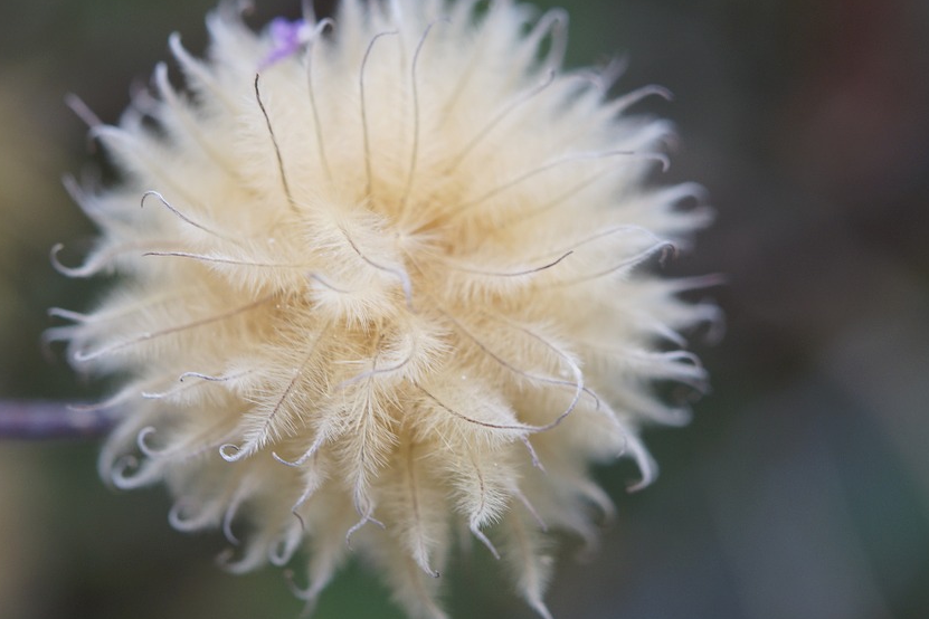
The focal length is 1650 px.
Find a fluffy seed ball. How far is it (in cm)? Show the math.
Position in the image: (387, 286)
Endpoints: (176, 497), (599, 74)
Span in pixels = sqrt((599 - 176)^2 + (497 - 74)^2) = 598 px
Real span ≈ 3.5 cm
Distance = focal length * real span / span in pixels = 1650 * 3.5 / 598 = 9.7 cm
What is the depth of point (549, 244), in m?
0.10
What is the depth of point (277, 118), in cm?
9.5
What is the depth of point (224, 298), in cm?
9.5
